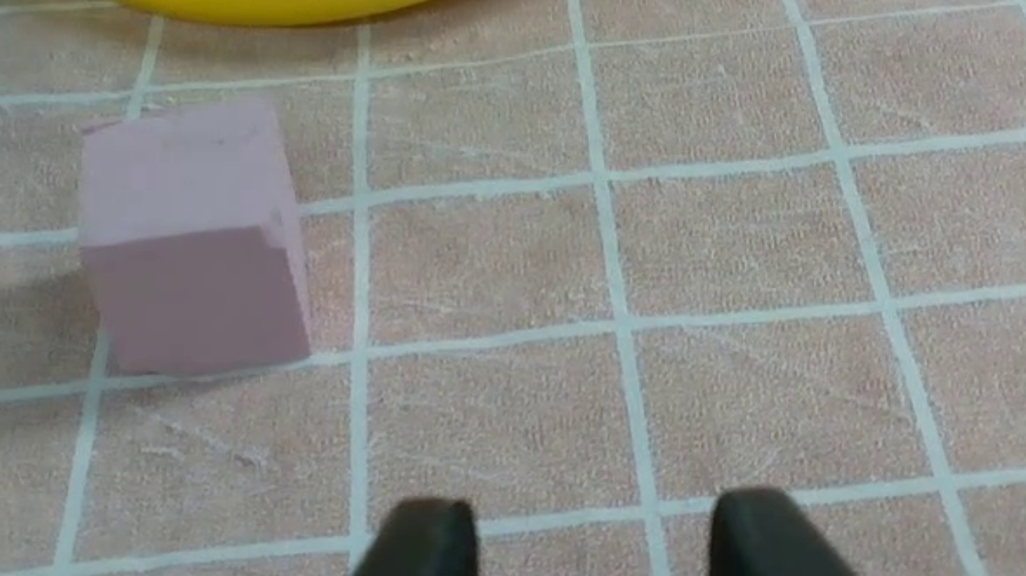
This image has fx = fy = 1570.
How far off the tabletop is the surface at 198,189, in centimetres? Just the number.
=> 3.4
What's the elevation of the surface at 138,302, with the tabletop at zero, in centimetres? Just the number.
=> 2.0
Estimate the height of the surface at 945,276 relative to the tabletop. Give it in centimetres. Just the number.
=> 0.0
